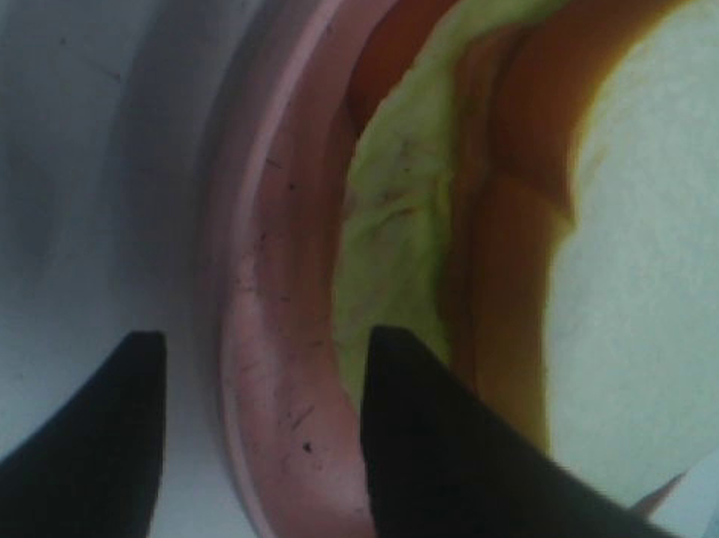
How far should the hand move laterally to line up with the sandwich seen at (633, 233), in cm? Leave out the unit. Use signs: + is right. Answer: +7.8
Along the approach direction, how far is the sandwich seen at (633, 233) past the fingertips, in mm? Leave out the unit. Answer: 43
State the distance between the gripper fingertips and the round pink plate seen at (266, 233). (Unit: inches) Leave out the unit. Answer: 1.9
